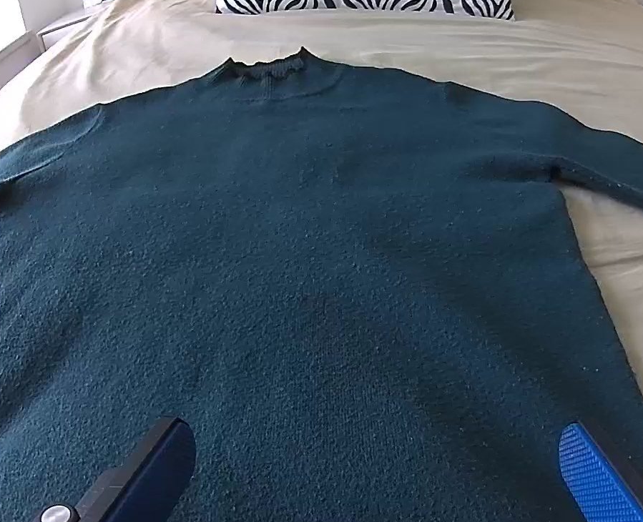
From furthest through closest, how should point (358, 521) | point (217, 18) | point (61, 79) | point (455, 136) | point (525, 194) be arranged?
1. point (217, 18)
2. point (61, 79)
3. point (455, 136)
4. point (525, 194)
5. point (358, 521)

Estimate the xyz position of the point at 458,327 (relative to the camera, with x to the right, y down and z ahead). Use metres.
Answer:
(0.092, 0.045, 0.287)

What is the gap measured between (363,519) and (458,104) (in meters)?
0.443

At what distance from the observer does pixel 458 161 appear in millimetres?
409

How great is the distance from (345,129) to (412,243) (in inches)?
6.91

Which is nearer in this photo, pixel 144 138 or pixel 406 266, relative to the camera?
pixel 406 266

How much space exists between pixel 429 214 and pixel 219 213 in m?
0.178

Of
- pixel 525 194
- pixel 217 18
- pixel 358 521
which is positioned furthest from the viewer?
pixel 217 18

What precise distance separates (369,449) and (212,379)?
0.356 feet

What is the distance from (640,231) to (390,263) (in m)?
0.253

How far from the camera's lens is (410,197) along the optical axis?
0.377 meters

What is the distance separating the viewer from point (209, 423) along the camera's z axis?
0.809ft

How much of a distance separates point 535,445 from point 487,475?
1.42 inches

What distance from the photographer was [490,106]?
0.474 meters

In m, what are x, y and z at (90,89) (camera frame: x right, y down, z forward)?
(-0.386, -0.283, 0.622)

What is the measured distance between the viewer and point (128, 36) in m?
0.819

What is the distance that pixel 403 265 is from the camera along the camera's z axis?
12.91 inches

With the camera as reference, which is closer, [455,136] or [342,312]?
[342,312]

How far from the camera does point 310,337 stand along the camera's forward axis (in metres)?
0.289

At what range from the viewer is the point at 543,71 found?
0.595 m

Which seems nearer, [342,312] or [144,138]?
[342,312]

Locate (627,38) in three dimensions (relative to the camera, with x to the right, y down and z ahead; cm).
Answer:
(70.7, -56.1, 78.4)

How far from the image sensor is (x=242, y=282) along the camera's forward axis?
32.6cm
